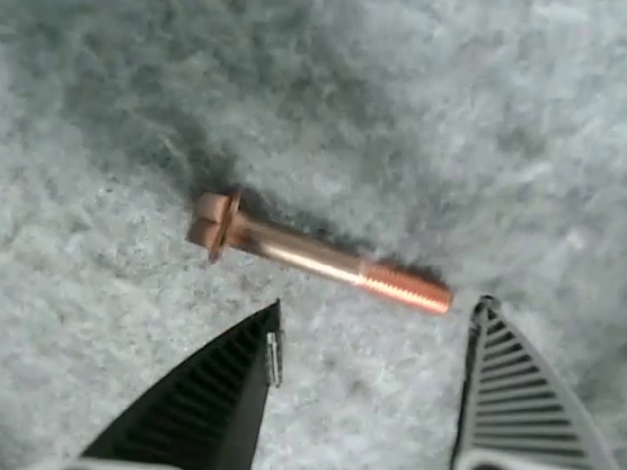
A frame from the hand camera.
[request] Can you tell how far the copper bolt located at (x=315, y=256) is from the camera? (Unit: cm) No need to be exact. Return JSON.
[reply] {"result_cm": 14}
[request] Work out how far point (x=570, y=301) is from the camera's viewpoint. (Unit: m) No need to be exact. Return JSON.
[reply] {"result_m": 0.15}
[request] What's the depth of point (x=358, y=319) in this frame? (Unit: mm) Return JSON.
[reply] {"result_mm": 149}
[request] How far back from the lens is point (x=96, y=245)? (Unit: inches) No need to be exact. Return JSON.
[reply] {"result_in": 5}
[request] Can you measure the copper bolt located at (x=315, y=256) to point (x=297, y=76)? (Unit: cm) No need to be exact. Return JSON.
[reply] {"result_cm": 5}
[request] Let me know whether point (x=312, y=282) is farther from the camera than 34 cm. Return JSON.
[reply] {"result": false}
